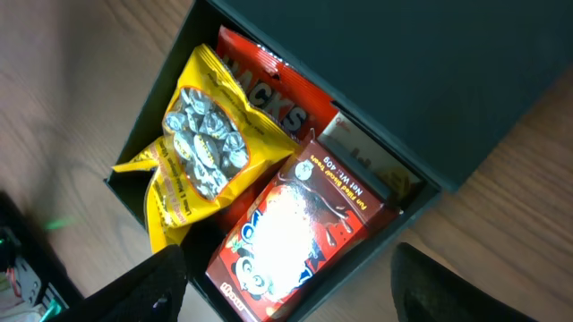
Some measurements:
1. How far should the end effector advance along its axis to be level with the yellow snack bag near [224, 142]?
0.128m
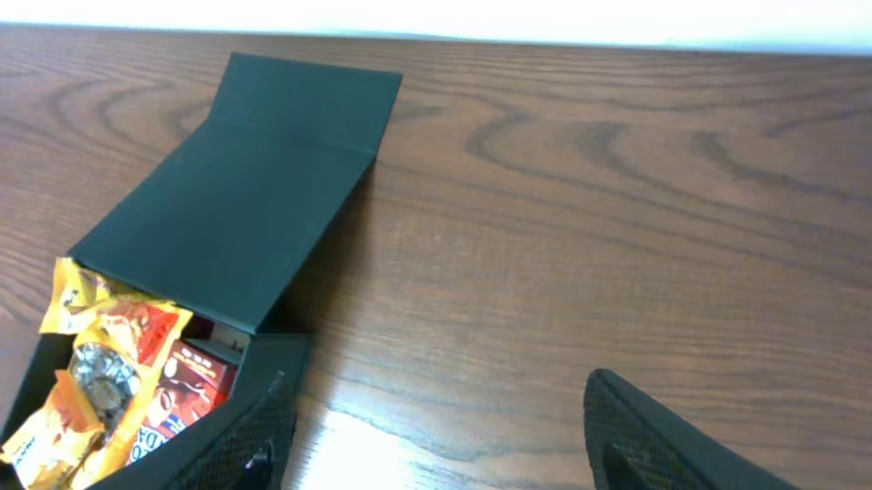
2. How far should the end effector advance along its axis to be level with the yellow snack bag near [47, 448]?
0.153m
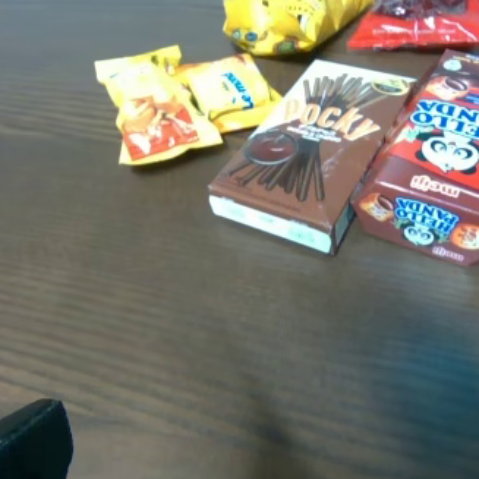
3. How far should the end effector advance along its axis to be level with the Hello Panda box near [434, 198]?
0.153m
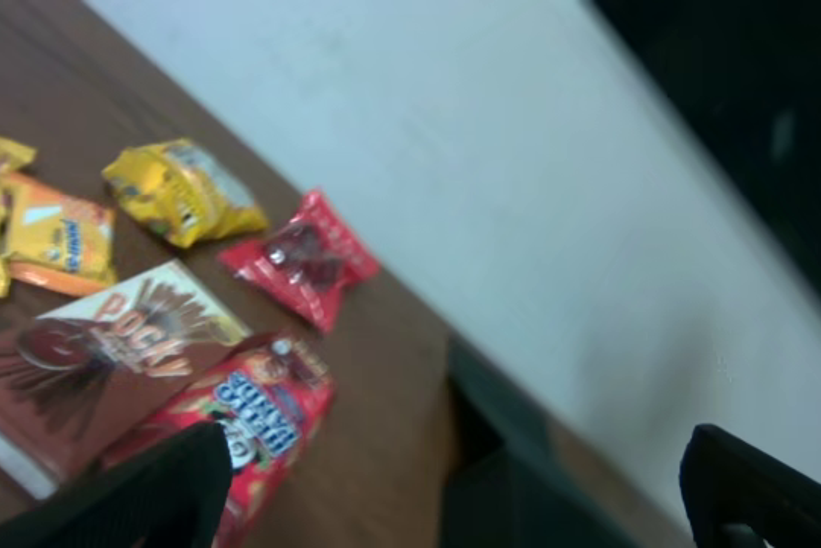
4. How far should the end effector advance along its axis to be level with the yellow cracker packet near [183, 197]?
0.278m
